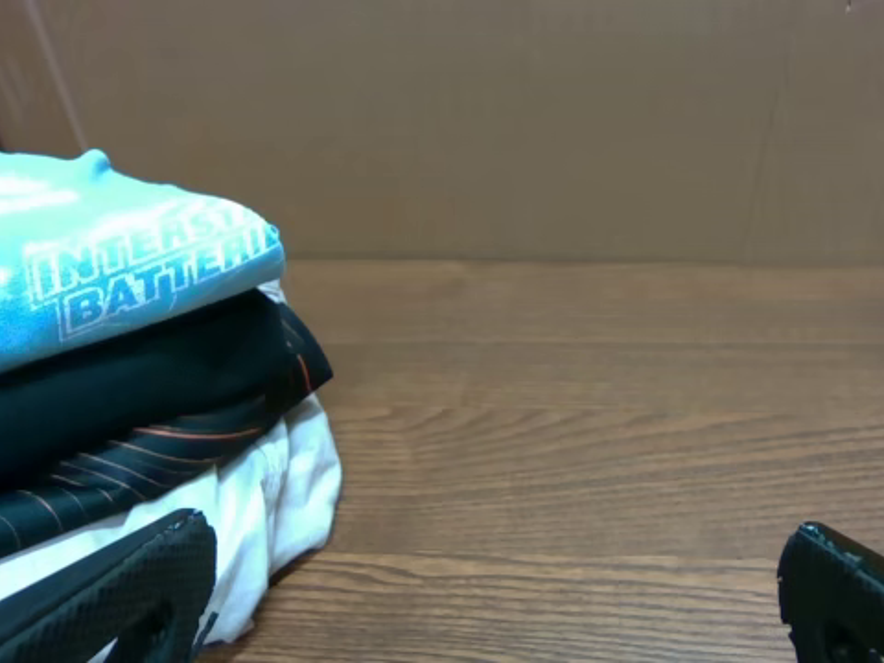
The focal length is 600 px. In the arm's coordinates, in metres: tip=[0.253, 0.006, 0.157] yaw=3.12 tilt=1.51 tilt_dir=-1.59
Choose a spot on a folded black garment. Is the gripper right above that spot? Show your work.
Folded black garment: pixel (96, 398)
Going straight down, the gripper lands: below the image
Gap right in the image ≈ -0.160 m
Gap up in the image ≈ 0.124 m
Image right, in the arm's axes = (cos(yaw), sin(yaw)) = (cos(3.12), sin(3.12)) = (-1.000, 0.022)
Image up, in the arm's axes = (-sin(yaw), cos(yaw)) = (-0.022, -1.000)
Move = gap right × image right + gap up × image up = -0.160 × (-1.000, 0.022) + 0.124 × (-0.022, -1.000) = (0.157, -0.128) m
Target = tip + move = (0.253, 0.006) + (0.157, -0.128) = (0.410, -0.122) m
Distance to move = √(0.157² + (-0.128)²) = 0.203 m
Lined up (within 0.02 m)? 0.203 ≥ 0.02, so no
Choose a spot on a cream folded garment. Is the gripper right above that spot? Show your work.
Cream folded garment: pixel (290, 488)
Going straight down, the gripper lands: below the image
Gap right in the image ≈ -0.107 m
Gap up in the image ≈ 0.160 m
Image right, in the arm's axes = (cos(yaw), sin(yaw)) = (cos(3.12), sin(3.12)) = (-1.000, 0.022)
Image up, in the arm's axes = (-sin(yaw), cos(yaw)) = (-0.022, -1.000)
Move = gap right × image right + gap up × image up = -0.107 × (-1.000, 0.022) + 0.160 × (-0.022, -1.000) = (0.103, -0.162) m
Target = tip + move = (0.253, 0.006) + (0.103, -0.162) = (0.356, -0.156) m
Distance to move = √(0.103² + (-0.162)²) = 0.192 m
Lined up (within 0.02 m)? 0.192 ≥ 0.02, so no
